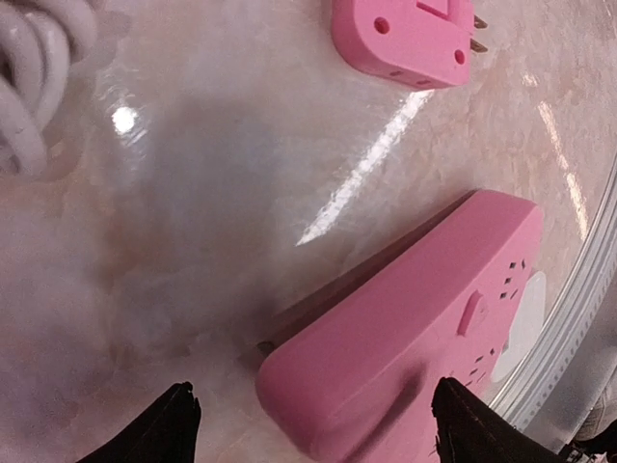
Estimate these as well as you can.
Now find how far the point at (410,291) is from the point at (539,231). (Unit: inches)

Roughly 3.1 in

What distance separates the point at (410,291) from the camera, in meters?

Roughly 0.102 m

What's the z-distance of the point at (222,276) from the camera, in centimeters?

Roughly 10.9 cm

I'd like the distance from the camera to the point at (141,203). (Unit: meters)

Roughly 0.093 m

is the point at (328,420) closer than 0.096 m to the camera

Yes

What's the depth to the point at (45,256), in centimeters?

Roughly 8.3 cm

